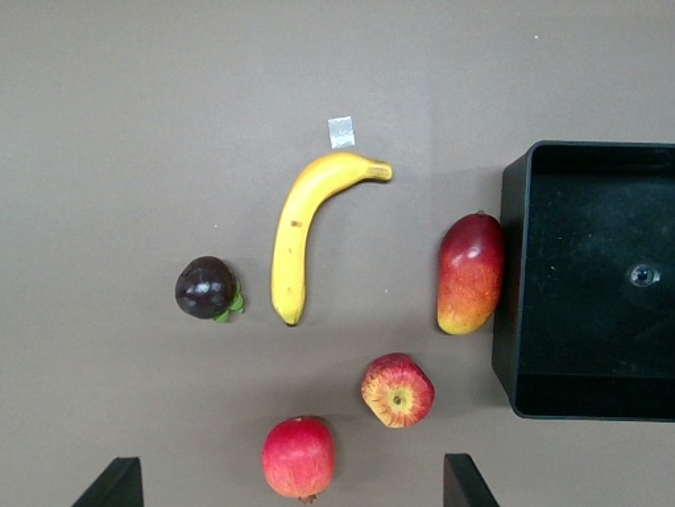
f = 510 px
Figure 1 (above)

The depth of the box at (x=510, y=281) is 46.7 centimeters.
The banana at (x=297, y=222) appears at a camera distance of 49.6 centimeters.
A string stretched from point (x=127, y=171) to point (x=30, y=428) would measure 31.2 centimeters.
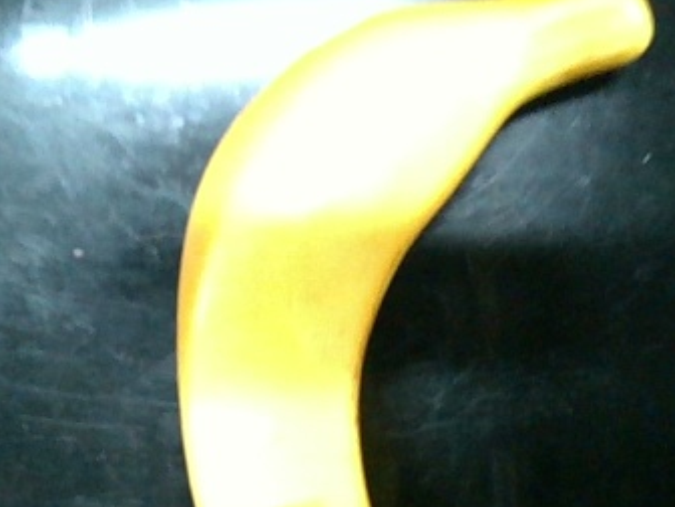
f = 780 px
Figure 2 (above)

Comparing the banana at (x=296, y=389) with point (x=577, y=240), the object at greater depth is point (x=577, y=240).
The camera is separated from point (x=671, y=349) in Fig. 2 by 16.3 centimeters.
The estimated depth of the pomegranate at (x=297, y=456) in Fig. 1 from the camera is 48.9 centimeters.
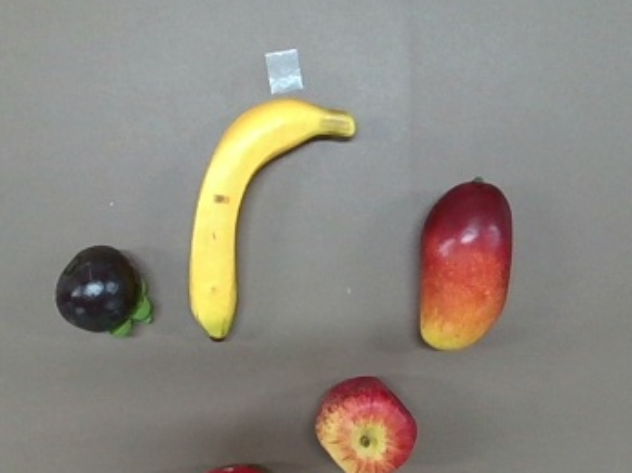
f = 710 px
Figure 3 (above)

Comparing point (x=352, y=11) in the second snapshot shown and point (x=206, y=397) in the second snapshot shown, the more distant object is point (x=352, y=11) in the second snapshot shown.
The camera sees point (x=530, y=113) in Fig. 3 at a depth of 53.1 centimeters.
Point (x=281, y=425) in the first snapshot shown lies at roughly 51.8 centimeters from the camera.
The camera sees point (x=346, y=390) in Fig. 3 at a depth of 50.4 centimeters.
